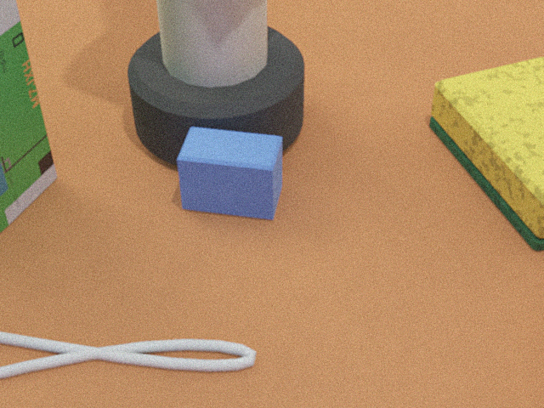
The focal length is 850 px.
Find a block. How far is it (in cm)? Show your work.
Location: (230, 172)
Edge pixels: (178, 167), (282, 178)
Apparent size = sqrt((282 - 178)**2 + (178 - 167)**2) = 105 px
Actual size ~ 4.1 cm
Distance from the camera = focal length * actual size / apparent size = 850 * 4.1 / 105 = 33.2 cm
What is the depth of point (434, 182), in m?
0.351
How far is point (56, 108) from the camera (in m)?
0.391
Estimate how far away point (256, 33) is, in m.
0.336
